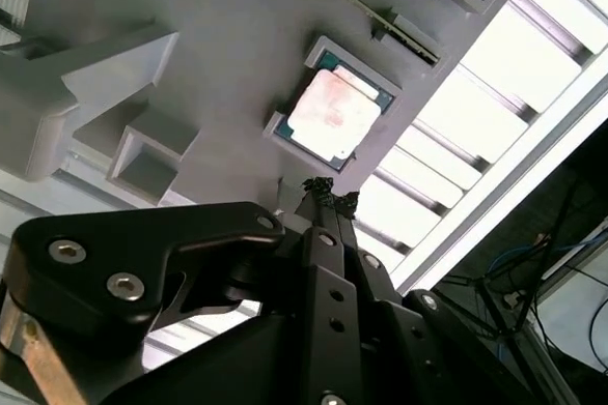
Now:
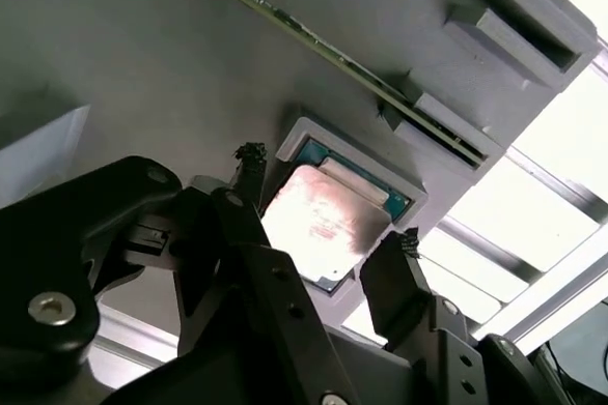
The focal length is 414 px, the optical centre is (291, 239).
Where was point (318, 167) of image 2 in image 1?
[332, 71]
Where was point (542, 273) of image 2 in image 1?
[491, 165]
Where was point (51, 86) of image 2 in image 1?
[156, 17]
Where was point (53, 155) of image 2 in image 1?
[156, 63]
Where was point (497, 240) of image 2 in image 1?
[457, 138]
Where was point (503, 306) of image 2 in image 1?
[465, 192]
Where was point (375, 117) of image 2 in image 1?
[370, 38]
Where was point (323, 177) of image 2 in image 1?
[335, 78]
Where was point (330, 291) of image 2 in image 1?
[339, 170]
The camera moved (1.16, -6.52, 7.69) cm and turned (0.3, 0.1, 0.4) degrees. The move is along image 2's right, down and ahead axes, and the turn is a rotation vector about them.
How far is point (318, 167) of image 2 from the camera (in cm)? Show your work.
Same point in image 1: (332, 71)
Lens distortion: small
Without the rotation = (332, 71) rotated by (-0.3, -0.1, -0.4) degrees = (330, 73)
Shift in y = 73 - 167 = -94 px
Pixels from centre = 73 - 239 = -166 px
Depth = (focal length · move down - pixels from centre · move ahead) / shift = (414 · (-6.52) - (-166) · 7.69) / (-94) = (-2699.28 - (-1276.54)) / (-94) = -1422.74 / (-94) = 15.1 cm
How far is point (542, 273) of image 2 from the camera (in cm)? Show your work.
Same point in image 1: (491, 165)
Lens distortion: small
Without the rotation = (491, 165) rotated by (-0.3, -0.1, -0.4) degrees = (489, 166)
Shift in y = 166 - 273 = -107 px
Pixels from centre = 166 - 239 = -73 px
Depth = (focal length · move down - pixels from centre · move ahead) / shift = (414 · (-6.52) - (-73) · 7.69) / (-107) = (-2699.28 - (-561.37)) / (-107) = -2137.91 / (-107) = 20.0 cm
